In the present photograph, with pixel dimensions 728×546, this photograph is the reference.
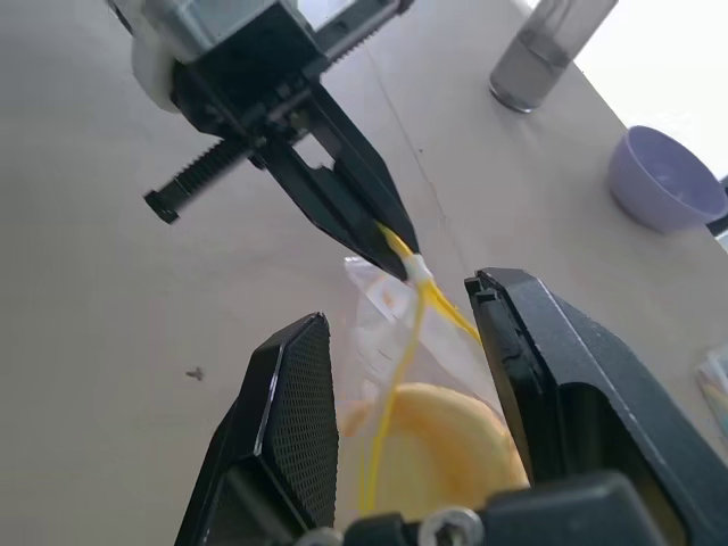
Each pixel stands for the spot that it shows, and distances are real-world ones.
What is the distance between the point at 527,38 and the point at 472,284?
1.696 ft

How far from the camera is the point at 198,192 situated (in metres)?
0.164

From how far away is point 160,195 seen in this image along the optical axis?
0.521ft

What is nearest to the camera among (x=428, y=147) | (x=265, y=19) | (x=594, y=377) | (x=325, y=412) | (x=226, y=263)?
(x=594, y=377)

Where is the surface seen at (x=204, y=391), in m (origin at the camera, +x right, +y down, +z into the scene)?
(-0.079, 0.061, 0.229)

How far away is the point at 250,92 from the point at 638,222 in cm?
51.5

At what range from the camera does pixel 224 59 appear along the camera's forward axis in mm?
134

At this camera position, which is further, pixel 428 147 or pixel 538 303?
pixel 428 147

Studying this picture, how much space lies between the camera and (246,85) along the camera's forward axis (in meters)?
0.142

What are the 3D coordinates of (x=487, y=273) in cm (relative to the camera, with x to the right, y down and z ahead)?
(2.5, 0.0, 8.7)

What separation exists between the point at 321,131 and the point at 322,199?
2.5 centimetres

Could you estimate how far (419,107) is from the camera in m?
0.459

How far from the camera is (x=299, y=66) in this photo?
0.480 feet

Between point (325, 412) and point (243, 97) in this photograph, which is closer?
point (325, 412)

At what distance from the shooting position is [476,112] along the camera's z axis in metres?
0.509

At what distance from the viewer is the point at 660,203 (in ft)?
1.545

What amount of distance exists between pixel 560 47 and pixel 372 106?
237mm

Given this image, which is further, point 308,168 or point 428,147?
point 428,147

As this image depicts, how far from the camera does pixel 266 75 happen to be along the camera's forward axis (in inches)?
5.64

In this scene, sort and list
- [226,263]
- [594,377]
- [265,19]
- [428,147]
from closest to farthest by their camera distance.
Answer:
[594,377]
[265,19]
[226,263]
[428,147]

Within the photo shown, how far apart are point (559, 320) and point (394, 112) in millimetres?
406

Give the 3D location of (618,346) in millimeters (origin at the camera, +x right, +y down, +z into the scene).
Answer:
(37, 10, 63)
